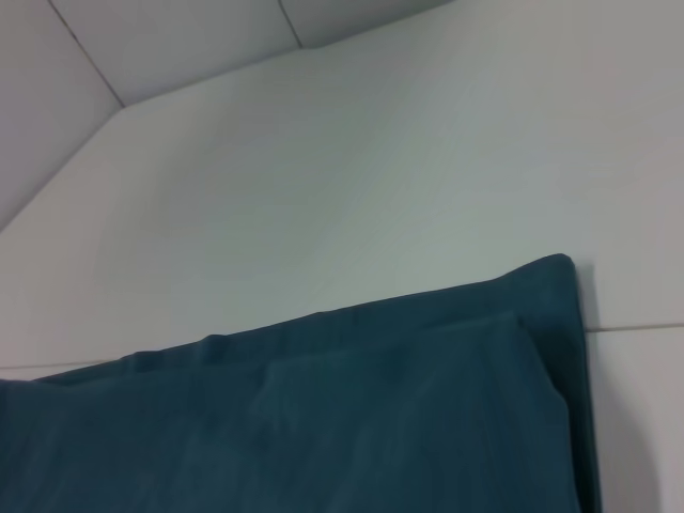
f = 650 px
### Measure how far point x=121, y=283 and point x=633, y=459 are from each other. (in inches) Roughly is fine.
About 20 inches, straight-line.

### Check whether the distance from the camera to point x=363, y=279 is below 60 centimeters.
yes

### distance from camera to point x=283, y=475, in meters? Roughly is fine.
That's 0.38 meters.

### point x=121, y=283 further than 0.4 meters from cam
yes

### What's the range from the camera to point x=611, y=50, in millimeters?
Around 593 millimeters.

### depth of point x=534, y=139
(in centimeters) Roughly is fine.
Looks like 54 centimeters.

